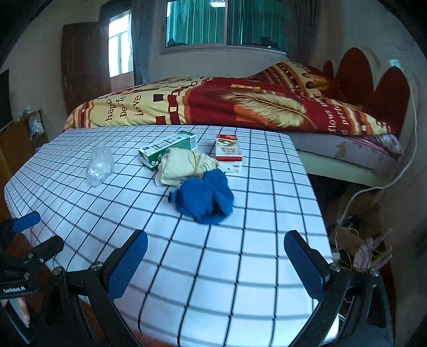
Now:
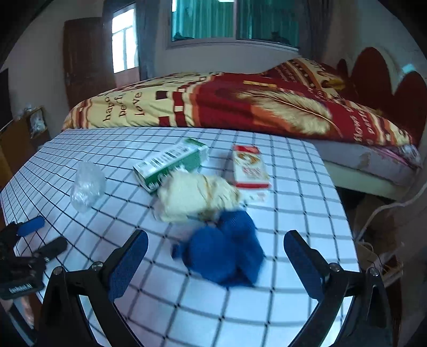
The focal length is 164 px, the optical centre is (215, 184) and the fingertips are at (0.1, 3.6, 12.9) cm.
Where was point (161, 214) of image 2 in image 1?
[161, 178]
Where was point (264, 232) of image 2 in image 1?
[237, 191]
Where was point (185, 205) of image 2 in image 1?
[179, 170]
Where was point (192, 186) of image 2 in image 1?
[184, 156]
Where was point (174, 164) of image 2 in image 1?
[171, 147]
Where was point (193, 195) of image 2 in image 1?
[184, 163]
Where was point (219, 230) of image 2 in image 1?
[201, 180]
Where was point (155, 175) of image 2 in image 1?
[156, 155]
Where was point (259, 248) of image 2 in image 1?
[231, 192]
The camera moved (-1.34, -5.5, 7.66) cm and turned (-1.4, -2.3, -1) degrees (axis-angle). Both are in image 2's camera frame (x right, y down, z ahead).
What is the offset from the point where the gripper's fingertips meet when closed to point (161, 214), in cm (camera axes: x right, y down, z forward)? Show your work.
In image 1: (161, 178)
Lens distortion: small
With the camera's turn undone = (161, 178) rotated by (1.4, 2.3, 1) degrees = (168, 173)
Disparity in y = 173 - 214 = -41 px
Pixels from centre = 173 - 184 = -11 px
Depth = (focal length · move down - pixels from centre · move ahead) / disparity = (164 · (-5.5) - (-11) · 7.66) / (-41) = (-902 - (-84.26)) / (-41) = -817.74 / (-41) = 19.9 cm
Right of the camera ≈ -6.8 cm
Down from the camera ≈ 3.9 cm
From the fingertips = (right, down, depth) - fingertips = (-6.8, 3.9, 19.9) - (0.1, 3.6, 12.9) = (-6.9, 0.3, 7.0) cm
If I closed now, would that point be between the fingertips? no
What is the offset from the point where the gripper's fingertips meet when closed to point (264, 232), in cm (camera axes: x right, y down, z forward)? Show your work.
In image 1: (237, 191)
Lens distortion: small
With the camera's turn undone = (237, 191) rotated by (1.4, 2.3, 1) degrees = (244, 187)
Disparity in y = 187 - 232 = -45 px
Pixels from centre = 187 - 184 = 3 px
Depth = (focal length · move down - pixels from centre · move ahead) / disparity = (164 · (-5.5) - 3 · 7.66) / (-45) = (-902 - 22.98) / (-45) = -924.98 / (-45) = 20.6 cm
Right of the camera ≈ 6.5 cm
Down from the camera ≈ 6.4 cm
From the fingertips = (right, down, depth) - fingertips = (6.5, 6.4, 20.6) - (0.1, 3.6, 12.9) = (6.4, 2.8, 7.7) cm
If I closed now, would that point be between the fingertips? no
